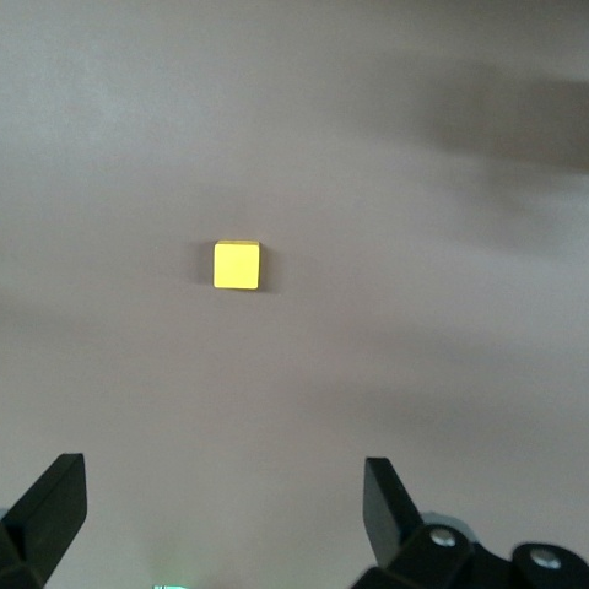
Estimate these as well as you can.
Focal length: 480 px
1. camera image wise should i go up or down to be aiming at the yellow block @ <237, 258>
up
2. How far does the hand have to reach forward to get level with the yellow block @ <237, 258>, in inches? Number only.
14.7
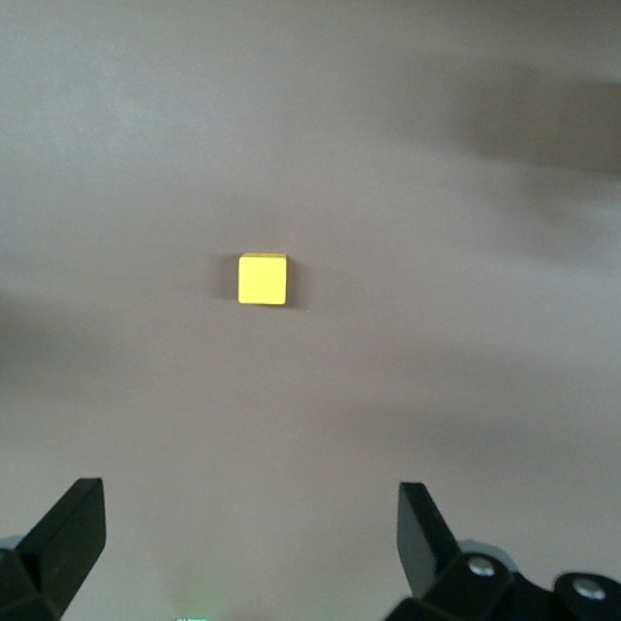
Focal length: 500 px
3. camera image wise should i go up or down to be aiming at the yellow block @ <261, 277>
up
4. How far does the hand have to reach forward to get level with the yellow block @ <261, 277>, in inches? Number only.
14.7
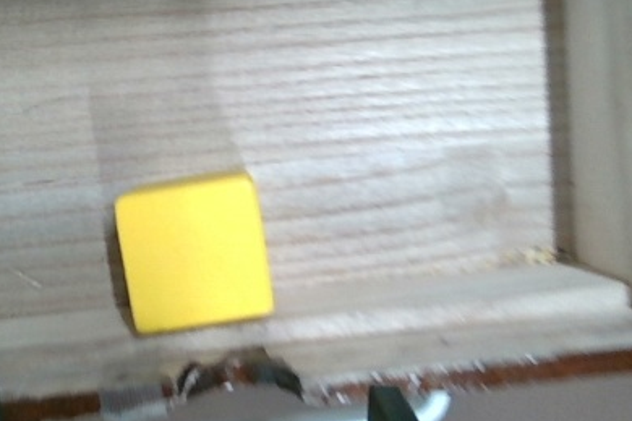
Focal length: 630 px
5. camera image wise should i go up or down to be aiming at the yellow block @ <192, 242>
up
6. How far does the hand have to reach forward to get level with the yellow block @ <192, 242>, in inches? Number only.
2.2
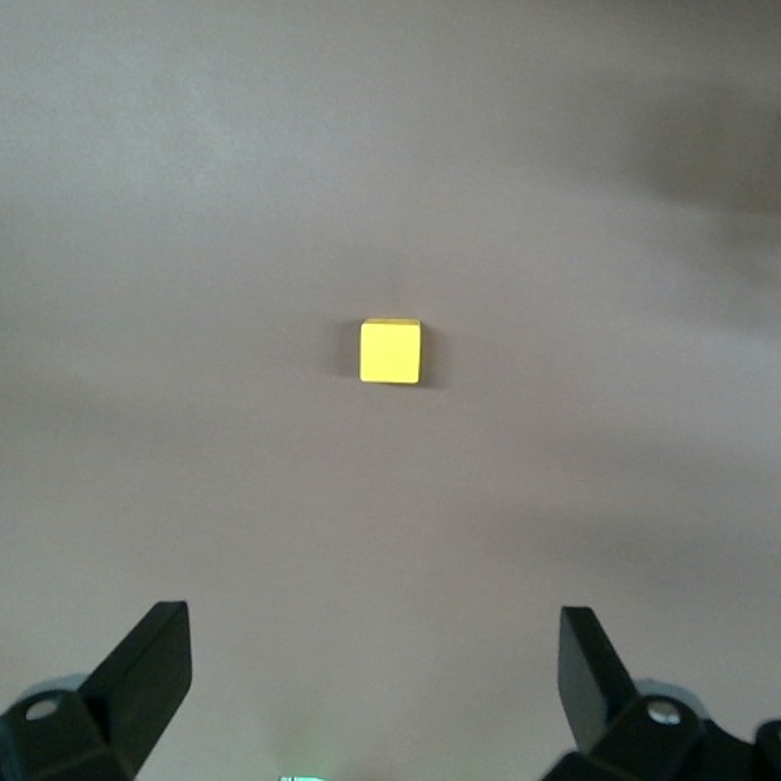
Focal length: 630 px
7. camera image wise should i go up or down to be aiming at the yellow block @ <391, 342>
up
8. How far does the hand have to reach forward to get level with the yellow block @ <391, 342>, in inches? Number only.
14.7
